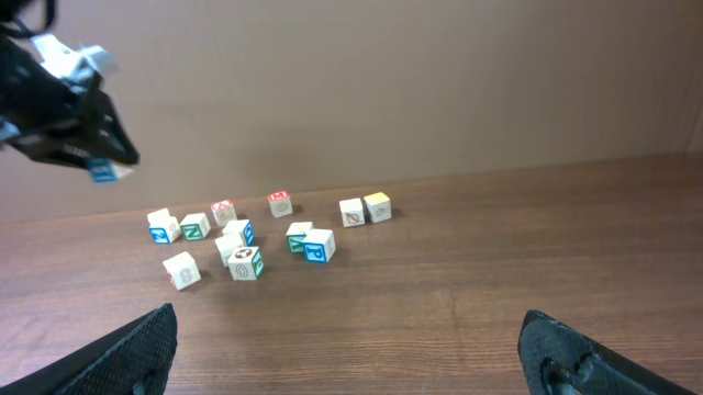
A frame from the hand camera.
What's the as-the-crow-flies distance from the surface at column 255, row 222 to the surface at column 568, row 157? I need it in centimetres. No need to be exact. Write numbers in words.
fifty-three centimetres

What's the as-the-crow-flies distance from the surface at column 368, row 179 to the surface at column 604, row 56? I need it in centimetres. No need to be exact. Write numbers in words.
forty centimetres

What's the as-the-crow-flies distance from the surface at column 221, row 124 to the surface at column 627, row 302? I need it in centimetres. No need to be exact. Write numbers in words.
fifty-nine centimetres

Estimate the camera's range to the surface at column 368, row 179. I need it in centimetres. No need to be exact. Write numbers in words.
sixty-four centimetres

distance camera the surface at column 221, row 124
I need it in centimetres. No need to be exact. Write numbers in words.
sixty centimetres

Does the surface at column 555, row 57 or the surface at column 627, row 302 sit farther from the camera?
the surface at column 555, row 57

